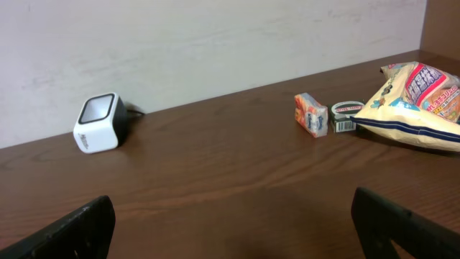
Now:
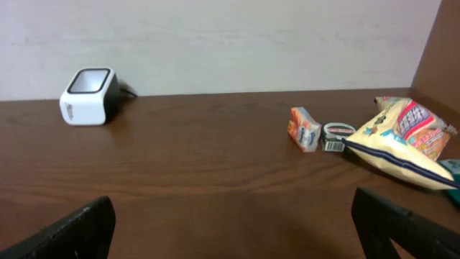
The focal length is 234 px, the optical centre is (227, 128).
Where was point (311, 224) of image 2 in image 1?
[332, 210]
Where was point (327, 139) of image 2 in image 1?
[336, 120]
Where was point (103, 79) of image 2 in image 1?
[109, 104]
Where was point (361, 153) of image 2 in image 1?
[373, 128]
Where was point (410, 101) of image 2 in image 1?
[416, 64]
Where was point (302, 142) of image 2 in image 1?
[312, 128]
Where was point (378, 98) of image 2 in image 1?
[383, 68]
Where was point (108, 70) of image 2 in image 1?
[112, 95]
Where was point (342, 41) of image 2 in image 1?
[335, 17]
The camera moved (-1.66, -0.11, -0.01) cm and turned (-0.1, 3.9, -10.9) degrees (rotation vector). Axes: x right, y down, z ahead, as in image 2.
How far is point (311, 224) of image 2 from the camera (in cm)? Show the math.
Match in image 1: (332, 210)
Lens distortion: small
Without the rotation = (332, 210) rotated by (0.1, -3.9, 10.9) degrees = (297, 224)
Parallax in x = 297 - 311 = -14 px
Pixels from centre = 297 - 227 = 70 px
Depth = (focal length × move right - pixels from centre × move ahead) / parallax = (234 × (-1.66) - 70 × (-0.01)) / (-14) = (-388.44 - (-0.7)) / (-14) = -387.74 / (-14) = 27.7 cm
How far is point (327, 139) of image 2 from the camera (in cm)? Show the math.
Match in image 1: (336, 120)
Lens distortion: small
Without the rotation = (336, 120) rotated by (0.1, -3.9, 10.9) degrees = (317, 139)
Parallax in x = 317 - 327 = -10 px
Pixels from centre = 317 - 227 = 90 px
Depth = (focal length × move right - pixels from centre × move ahead) / parallax = (234 × (-1.66) - 90 × (-0.01)) / (-10) = (-388.44 - (-0.9)) / (-10) = -387.54 / (-10) = 38.8 cm
